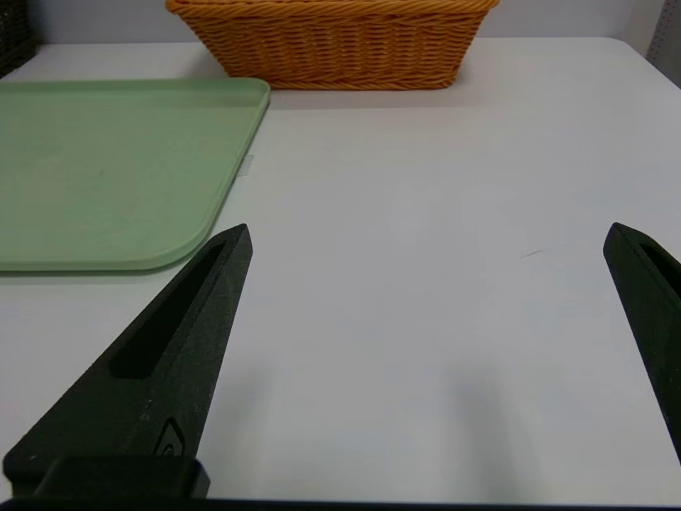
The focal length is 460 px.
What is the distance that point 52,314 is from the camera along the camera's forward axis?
25.6 cm

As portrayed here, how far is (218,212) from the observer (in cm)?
31.6

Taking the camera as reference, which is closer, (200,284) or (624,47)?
(200,284)

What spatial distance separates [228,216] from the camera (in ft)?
1.016

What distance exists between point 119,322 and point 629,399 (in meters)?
0.247

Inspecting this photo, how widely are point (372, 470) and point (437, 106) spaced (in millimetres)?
335

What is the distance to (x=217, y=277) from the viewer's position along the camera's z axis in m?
0.098

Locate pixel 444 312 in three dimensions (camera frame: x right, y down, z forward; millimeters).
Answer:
(54, 29, 233)

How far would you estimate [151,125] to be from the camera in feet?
1.357

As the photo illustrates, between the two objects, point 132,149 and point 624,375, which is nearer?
point 624,375

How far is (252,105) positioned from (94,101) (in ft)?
0.506

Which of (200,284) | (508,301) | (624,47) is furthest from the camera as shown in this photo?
(624,47)

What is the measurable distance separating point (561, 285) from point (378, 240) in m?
0.108

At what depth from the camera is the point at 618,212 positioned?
0.930ft

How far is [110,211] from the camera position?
1.051ft

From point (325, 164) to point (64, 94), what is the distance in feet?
0.979

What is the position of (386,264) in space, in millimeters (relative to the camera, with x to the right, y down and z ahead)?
(27, 5, 263)

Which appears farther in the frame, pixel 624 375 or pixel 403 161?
pixel 403 161

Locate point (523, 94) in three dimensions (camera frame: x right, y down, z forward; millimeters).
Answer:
(176, -154, 426)

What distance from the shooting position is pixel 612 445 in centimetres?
17.4

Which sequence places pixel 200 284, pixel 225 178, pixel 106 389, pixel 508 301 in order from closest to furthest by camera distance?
pixel 106 389 → pixel 200 284 → pixel 508 301 → pixel 225 178

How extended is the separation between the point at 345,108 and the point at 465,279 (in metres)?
0.239

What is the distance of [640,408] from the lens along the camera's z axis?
0.603 ft
